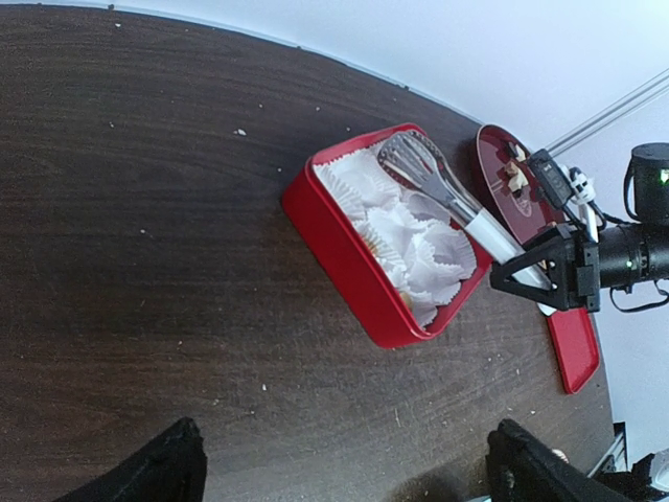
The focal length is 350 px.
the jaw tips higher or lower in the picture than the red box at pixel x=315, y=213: lower
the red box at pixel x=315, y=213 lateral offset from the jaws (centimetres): left by 2.7
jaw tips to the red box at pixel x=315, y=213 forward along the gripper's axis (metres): 0.216
